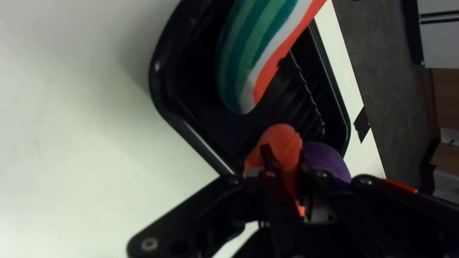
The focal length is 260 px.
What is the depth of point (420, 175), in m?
3.644
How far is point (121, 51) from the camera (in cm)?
16.4
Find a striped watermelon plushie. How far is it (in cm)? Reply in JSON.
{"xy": [266, 23], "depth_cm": 15.4}
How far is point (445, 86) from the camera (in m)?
2.784
